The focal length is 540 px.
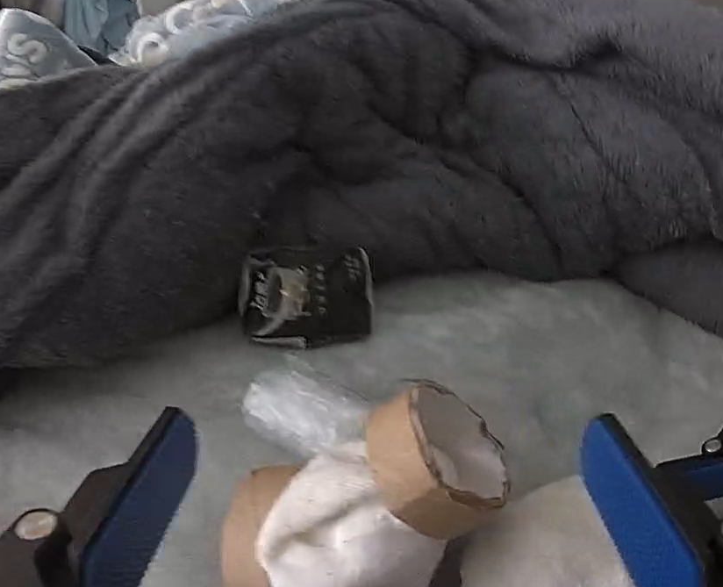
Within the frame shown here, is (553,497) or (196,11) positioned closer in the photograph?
(553,497)

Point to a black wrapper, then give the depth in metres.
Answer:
[305, 295], 0.298 metres

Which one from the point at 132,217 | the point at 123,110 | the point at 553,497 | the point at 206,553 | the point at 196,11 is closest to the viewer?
the point at 553,497

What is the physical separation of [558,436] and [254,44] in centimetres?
28.7

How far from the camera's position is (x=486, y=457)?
0.163 meters

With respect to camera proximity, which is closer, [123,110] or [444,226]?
[123,110]

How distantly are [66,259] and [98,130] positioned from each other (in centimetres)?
9.9

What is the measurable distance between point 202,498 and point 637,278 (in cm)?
29.7

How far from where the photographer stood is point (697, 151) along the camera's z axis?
10.31 inches

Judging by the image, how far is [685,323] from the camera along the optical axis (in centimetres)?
30.5

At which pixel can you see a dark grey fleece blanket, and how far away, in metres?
(303,146), 0.345 metres

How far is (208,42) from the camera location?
309 millimetres

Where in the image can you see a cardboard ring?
(437, 461)

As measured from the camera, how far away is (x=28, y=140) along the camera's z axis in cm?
28.1

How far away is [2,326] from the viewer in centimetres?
20.7

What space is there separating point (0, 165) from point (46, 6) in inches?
74.23

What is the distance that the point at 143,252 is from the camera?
25.6 cm

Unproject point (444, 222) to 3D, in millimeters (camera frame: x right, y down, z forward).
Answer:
(52, -45, 336)

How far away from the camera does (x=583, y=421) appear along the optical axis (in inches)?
9.52

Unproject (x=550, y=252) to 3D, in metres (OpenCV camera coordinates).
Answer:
(0.128, -0.027, 0.349)

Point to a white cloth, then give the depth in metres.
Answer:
(342,545), 0.136 metres
